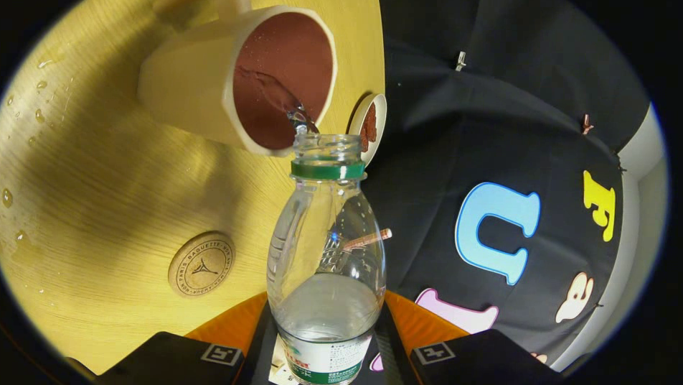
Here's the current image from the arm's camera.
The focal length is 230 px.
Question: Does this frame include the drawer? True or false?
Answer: false

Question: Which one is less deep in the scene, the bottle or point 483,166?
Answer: the bottle

